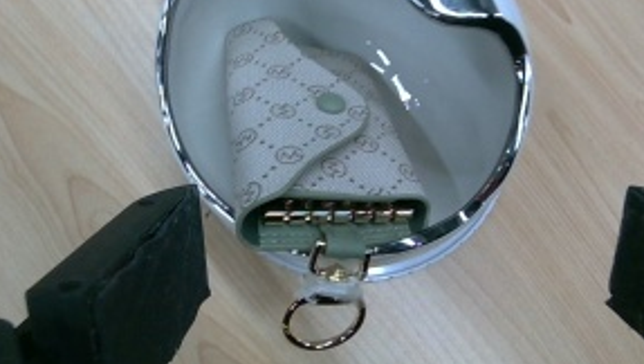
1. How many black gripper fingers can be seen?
There are two black gripper fingers in view.
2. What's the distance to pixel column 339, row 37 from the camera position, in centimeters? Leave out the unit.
21.3
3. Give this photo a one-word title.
Keyholder
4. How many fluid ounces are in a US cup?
Eight fluid ounces
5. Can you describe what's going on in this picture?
A beige patterned key case with green trim lies in a pale container with a shiny silver rim, and its metal ring hangs over the edge. The container stands on a light wood-grain surface. Two black gripper fingers reach in from the left and right sides.
